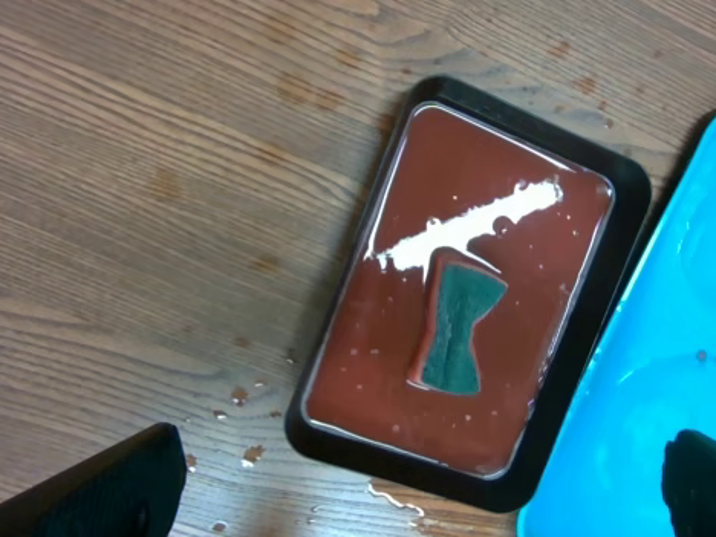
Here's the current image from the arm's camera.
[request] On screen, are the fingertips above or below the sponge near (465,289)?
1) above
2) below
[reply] 2
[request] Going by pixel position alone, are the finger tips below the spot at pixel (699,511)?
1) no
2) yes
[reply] 1
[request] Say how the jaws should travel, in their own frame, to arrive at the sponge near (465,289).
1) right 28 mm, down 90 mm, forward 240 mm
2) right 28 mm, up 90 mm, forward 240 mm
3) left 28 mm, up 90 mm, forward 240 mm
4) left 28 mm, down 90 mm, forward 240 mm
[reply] 1
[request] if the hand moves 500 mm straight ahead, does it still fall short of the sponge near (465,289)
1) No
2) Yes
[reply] 1
